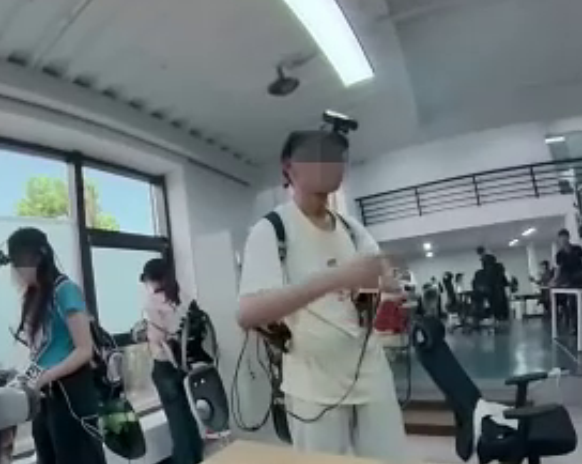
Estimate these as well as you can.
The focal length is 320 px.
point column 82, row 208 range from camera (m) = 2.26
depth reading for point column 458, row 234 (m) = 7.69
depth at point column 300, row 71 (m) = 2.60
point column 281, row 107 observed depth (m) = 3.04
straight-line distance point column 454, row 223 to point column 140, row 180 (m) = 7.12
